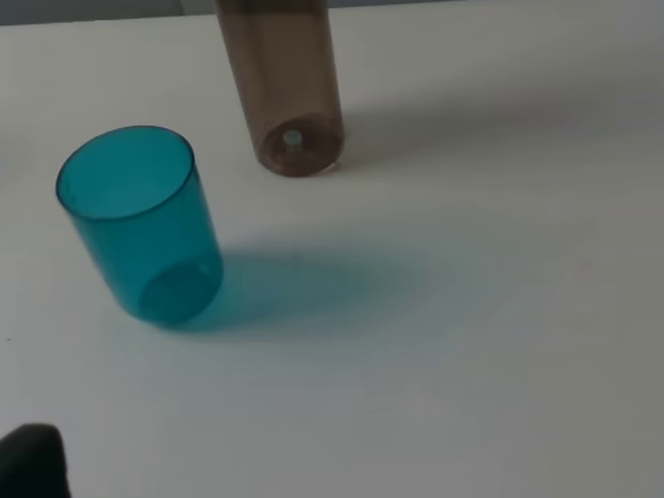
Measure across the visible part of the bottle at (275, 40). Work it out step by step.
True span ≈ 5.7 cm
Opposite edges: (226, 47), (329, 33)
Apparent span = √((329 - 226)² + (47 - 33)²) = 104 px
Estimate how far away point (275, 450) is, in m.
0.40
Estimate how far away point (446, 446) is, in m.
0.40
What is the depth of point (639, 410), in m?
0.40
